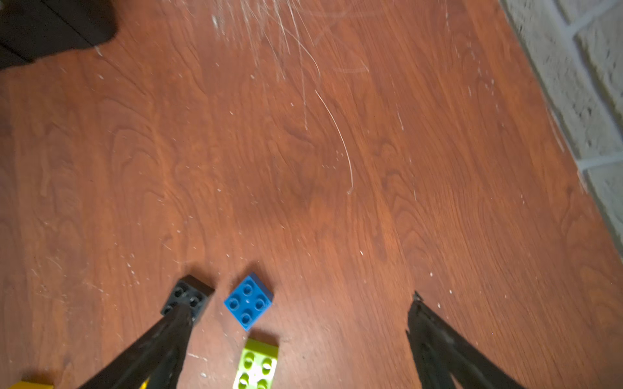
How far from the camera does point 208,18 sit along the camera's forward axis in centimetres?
25.8

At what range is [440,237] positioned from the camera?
226 millimetres

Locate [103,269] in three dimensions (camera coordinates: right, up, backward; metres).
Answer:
(-0.196, -0.070, -0.213)

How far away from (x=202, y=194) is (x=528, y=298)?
1.131ft

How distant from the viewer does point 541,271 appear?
0.23 metres

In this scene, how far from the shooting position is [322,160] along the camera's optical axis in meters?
0.23

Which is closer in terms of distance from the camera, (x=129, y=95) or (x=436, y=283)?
(x=436, y=283)

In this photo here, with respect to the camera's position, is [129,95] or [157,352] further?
[129,95]

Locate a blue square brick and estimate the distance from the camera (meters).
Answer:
(249, 301), 0.198 meters

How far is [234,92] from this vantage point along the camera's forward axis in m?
0.24

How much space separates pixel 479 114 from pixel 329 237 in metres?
0.22

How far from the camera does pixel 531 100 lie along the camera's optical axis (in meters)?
0.26

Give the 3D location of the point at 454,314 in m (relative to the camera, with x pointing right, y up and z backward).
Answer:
(0.147, -0.112, -0.214)

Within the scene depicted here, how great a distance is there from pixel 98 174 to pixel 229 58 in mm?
181

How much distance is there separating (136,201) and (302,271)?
0.18 meters

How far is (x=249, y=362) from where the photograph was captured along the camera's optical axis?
0.19 m

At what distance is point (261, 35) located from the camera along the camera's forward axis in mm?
256

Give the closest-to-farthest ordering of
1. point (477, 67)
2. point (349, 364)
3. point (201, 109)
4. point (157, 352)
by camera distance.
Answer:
1. point (157, 352)
2. point (349, 364)
3. point (201, 109)
4. point (477, 67)
